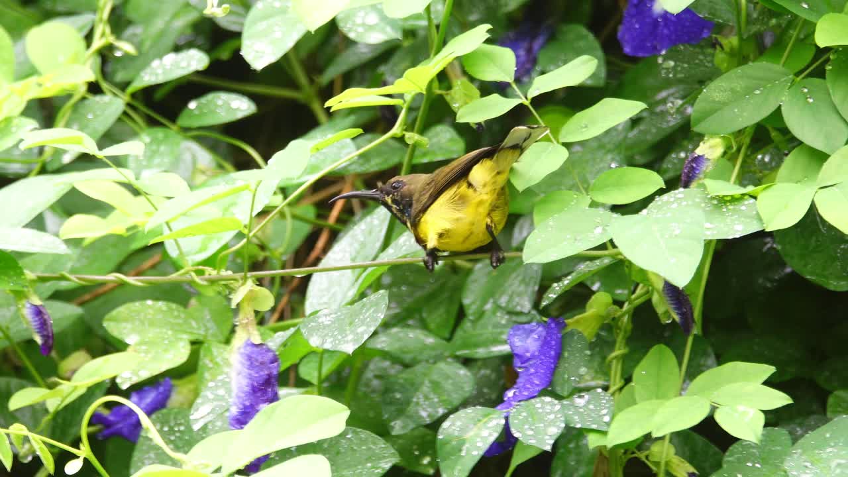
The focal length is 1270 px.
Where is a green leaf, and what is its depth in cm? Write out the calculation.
Location: (286, 428)
Opposite edges: (223, 462), (344, 407)
Size in the image = √((344 − 223)² + (462 − 407)²) = 133 px
Actual size ≈ 4.7 cm
Depth = focal length × actual size / size in the image = 1270 × 4.7 / 133 = 44.9 cm
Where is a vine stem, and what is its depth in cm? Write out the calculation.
Location: (269, 274)
Opposite edges: (32, 278), (617, 253)
Size in the image = √((617 − 32)² + (278 − 253)²) = 586 px
Actual size ≈ 24.9 cm
Depth = focal length × actual size / size in the image = 1270 × 24.9 / 586 = 54.0 cm
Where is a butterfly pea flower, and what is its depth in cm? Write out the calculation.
Location: (529, 368)
Opposite edges: (497, 454), (551, 318)
Size in the image = √((551 − 497)² + (454 − 318)²) = 146 px
Actual size ≈ 6.2 cm
Depth = focal length × actual size / size in the image = 1270 × 6.2 / 146 = 53.9 cm
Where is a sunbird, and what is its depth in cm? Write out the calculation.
Location: (457, 199)
Opposite edges: (330, 200), (547, 130)
Size in the image = √((547 − 330)² + (200 − 130)²) = 228 px
Actual size ≈ 10.1 cm
Depth = focal length × actual size / size in the image = 1270 × 10.1 / 228 = 56.3 cm
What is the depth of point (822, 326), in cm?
61.6
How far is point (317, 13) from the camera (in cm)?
47.8
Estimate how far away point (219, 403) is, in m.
0.542
